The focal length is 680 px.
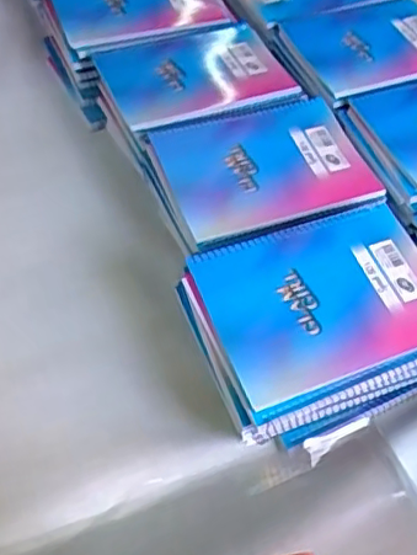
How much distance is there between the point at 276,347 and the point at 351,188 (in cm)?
20.7

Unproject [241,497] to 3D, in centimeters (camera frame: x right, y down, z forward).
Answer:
(2.6, 17.3, 54.1)

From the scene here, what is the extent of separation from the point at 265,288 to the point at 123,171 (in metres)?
0.26

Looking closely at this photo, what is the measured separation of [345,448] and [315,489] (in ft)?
0.13

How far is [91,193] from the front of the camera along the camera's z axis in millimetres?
748

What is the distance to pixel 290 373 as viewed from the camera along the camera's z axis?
530 mm

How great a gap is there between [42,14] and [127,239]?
43.5 cm

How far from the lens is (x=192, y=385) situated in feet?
1.96

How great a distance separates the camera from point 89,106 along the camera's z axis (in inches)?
32.81

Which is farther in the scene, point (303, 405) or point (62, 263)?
point (62, 263)

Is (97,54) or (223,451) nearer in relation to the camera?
(223,451)

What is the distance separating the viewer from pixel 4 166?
0.74 m

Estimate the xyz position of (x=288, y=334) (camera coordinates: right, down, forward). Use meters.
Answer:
(0.065, 0.046, 0.553)

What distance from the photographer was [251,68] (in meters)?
0.80

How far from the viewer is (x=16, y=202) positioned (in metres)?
0.73

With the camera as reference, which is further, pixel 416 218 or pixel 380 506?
pixel 416 218

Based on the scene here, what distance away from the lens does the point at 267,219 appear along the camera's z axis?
2.118ft

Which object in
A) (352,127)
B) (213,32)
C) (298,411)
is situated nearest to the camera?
(298,411)

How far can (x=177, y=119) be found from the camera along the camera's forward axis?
0.72 m

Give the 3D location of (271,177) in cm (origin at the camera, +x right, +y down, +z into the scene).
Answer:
(6.3, -10.0, 67.7)

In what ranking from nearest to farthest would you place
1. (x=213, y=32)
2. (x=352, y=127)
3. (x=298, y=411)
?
(x=298, y=411)
(x=352, y=127)
(x=213, y=32)

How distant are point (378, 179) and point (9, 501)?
0.45 m

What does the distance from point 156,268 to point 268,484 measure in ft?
0.78
